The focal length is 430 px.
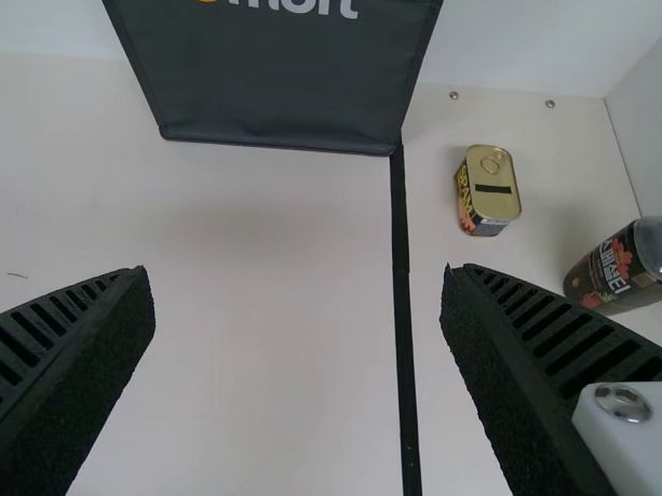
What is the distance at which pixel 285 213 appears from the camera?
1.626ft

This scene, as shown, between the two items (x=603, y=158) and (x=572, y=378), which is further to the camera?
(x=603, y=158)

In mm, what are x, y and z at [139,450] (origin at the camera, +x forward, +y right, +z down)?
(379, -174, 183)

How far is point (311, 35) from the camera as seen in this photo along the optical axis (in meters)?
0.393

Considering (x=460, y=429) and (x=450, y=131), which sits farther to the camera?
(x=450, y=131)

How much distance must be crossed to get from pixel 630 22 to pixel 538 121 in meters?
0.145

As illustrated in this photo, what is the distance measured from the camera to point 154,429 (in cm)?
38.8

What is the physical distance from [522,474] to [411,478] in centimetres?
36.3

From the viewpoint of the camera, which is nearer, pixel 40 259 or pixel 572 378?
pixel 572 378

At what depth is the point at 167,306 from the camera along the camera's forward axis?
43.8 centimetres

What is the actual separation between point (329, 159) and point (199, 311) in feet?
0.795

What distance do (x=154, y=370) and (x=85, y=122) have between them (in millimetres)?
333

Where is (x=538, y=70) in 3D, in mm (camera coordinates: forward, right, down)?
(583, 286, -244)

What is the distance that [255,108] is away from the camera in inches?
18.95

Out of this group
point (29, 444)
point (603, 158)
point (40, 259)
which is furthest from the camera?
point (603, 158)

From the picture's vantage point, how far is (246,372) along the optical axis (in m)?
0.416

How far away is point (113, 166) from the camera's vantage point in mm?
506

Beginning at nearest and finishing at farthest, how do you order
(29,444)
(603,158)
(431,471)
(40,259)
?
(29,444), (431,471), (40,259), (603,158)

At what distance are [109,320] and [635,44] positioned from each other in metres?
0.685

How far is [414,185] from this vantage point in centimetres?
52.6

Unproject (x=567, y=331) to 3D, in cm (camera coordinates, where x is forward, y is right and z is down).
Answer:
(8.2, 4.6, 1.6)

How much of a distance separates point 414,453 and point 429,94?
0.457 meters

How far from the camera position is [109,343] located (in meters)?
0.090
